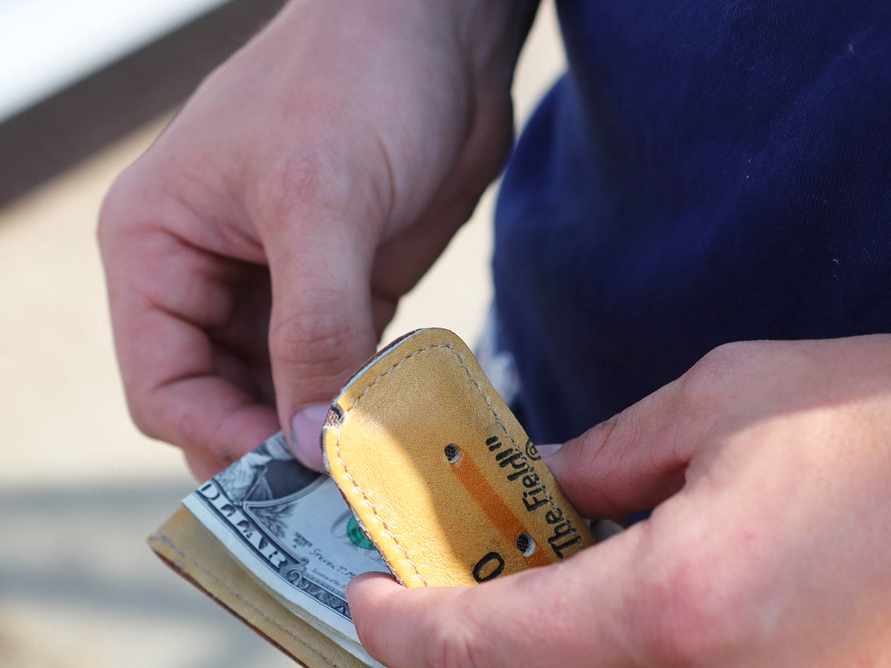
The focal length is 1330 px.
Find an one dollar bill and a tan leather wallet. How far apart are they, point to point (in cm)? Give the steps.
One dollar bill: at (295, 542), depth ≈ 31.7 cm
Tan leather wallet: at (406, 501), depth ≈ 26.5 cm
Gap in the image plane ≈ 3.0 cm
Depth gap = 31.7 − 26.5 = 5.2 cm
Distance = √(gap in the image plane² + depth gap²) = √(3.0² + 5.2²) = 6.0 cm
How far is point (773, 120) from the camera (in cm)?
26.3
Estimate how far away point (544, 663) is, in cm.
23.0
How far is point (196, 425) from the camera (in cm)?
34.1
